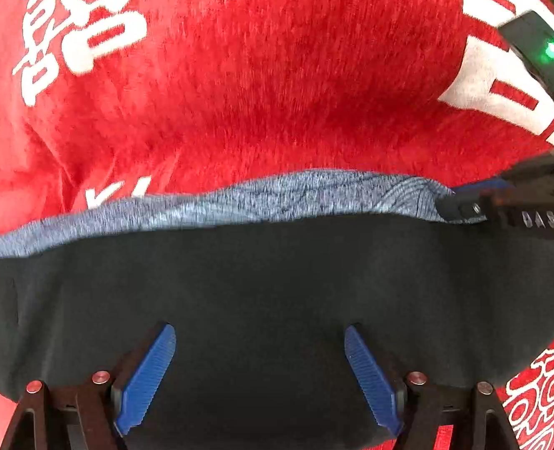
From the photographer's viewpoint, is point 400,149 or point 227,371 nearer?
point 227,371

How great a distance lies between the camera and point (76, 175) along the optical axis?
0.731 feet

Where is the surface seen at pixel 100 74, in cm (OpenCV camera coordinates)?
(-12.1, -11.3, 12.8)

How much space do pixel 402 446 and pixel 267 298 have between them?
0.12 meters

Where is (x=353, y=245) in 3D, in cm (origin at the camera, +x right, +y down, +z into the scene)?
(5.1, 1.3, 16.7)

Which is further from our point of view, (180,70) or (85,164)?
(85,164)

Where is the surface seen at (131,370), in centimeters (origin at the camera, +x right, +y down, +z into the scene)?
(-5.0, 4.9, 6.8)

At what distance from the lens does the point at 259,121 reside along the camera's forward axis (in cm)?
20.8

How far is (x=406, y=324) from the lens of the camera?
142 millimetres

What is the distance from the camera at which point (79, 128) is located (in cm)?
16.9

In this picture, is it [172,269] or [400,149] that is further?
[400,149]

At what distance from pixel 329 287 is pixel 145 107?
0.19m

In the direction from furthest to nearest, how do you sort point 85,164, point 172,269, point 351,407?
point 85,164
point 172,269
point 351,407

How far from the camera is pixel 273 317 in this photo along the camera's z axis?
14.6 cm

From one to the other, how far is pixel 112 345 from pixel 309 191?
177mm

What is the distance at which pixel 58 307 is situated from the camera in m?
0.15

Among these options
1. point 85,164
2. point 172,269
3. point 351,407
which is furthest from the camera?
point 85,164

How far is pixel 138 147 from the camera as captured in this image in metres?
0.21

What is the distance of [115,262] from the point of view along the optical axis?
166 millimetres

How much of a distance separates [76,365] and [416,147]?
0.35 m

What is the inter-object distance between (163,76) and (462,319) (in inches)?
10.82

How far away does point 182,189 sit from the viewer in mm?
207

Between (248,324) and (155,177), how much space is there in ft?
0.51
